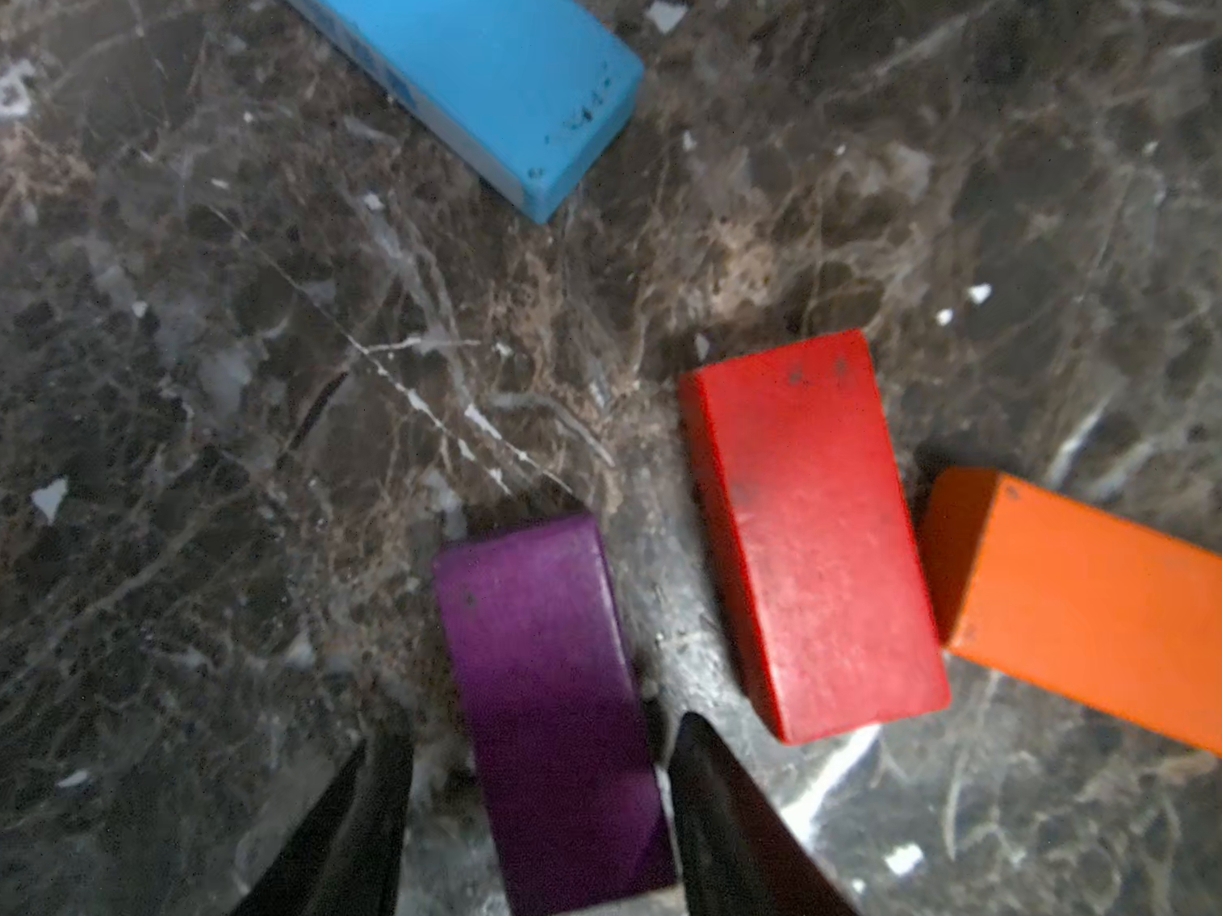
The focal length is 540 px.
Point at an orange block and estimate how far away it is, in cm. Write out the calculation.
Position in the image: (1136, 622)
Edges: (1094, 709), (1161, 533)
Span in pixels = √((1161 - 1094)² + (709 - 533)²) = 188 px
Actual span ≈ 2.9 cm
Distance from the camera = focal length × actual span / span in pixels = 540 × 2.9 / 188 = 8.3 cm
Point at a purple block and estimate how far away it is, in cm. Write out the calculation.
Position in the image: (550, 717)
Edges: (468, 737), (640, 693)
Span in pixels = √((640 - 468)² + (737 - 693)²) = 178 px
Actual span ≈ 2.9 cm
Distance from the camera = focal length × actual span / span in pixels = 540 × 2.9 / 178 = 8.8 cm
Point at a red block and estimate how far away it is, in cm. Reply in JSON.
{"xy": [809, 531], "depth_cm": 8.9}
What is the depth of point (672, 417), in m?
0.105
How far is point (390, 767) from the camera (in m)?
0.082
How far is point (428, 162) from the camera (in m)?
0.107
